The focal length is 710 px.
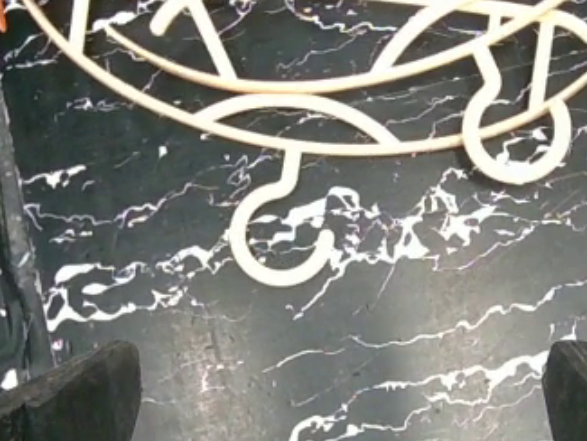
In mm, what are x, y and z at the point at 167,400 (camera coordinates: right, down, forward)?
(-80, 115, 459)

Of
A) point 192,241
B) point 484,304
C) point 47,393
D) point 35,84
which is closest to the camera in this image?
point 47,393

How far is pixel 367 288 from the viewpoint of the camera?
455mm

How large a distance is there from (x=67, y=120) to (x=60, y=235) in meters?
0.078

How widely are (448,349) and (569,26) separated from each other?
0.228 metres

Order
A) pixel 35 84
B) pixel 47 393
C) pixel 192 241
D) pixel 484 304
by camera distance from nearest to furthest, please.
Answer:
1. pixel 47 393
2. pixel 484 304
3. pixel 192 241
4. pixel 35 84

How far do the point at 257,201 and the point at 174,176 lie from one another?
0.059 metres

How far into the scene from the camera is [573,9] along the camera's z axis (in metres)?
0.471

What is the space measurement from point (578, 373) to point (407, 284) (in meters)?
0.333

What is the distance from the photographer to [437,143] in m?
0.459

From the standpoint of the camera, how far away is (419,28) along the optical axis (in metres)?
0.477

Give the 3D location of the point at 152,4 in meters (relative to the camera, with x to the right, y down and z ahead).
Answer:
(-0.093, -0.145, 0.507)

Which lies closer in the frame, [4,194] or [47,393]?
[47,393]

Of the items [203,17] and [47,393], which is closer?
[47,393]

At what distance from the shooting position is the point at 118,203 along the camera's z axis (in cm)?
48.5

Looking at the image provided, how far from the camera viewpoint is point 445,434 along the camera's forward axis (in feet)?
1.422

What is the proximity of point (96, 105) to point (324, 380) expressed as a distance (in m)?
0.237

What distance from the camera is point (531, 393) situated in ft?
1.414

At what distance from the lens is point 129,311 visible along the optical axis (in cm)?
47.2

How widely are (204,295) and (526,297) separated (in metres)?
0.208

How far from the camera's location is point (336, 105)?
0.468 m

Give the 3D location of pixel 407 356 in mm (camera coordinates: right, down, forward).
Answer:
(73, 87, 445)

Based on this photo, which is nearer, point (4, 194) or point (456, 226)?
point (456, 226)
